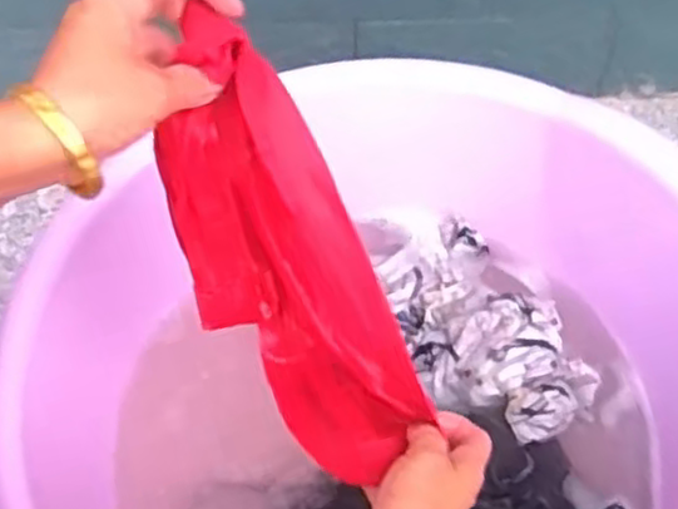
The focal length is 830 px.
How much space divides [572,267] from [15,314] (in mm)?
485

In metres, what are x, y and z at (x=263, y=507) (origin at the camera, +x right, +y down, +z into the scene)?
(-0.064, 0.215, 0.684)

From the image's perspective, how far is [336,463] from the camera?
20.02 inches

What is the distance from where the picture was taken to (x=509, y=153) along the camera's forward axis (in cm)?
73.7

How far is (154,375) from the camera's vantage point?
740mm

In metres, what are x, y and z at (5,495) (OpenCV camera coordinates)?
(-0.221, 0.159, 0.521)

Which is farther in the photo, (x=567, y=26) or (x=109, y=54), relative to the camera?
(x=567, y=26)

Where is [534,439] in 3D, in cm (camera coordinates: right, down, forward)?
(16.1, 15.5, 68.6)

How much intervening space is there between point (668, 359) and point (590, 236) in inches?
5.12

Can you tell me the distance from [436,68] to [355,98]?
0.239 feet

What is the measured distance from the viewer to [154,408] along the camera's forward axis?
2.387 feet

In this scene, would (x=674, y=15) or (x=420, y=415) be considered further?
(x=674, y=15)

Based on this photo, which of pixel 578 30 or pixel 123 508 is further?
pixel 578 30

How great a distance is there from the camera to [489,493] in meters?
0.665

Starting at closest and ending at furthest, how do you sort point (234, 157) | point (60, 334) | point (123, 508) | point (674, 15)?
point (234, 157), point (123, 508), point (60, 334), point (674, 15)

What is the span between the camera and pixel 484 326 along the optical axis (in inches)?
29.58

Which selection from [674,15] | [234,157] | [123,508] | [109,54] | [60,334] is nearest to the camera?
[109,54]

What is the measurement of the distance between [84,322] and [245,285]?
0.288 metres

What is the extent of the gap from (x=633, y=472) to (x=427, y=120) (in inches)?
13.58

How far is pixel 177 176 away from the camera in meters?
0.443

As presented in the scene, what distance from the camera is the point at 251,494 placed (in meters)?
0.691

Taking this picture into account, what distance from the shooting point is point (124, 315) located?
2.486 feet
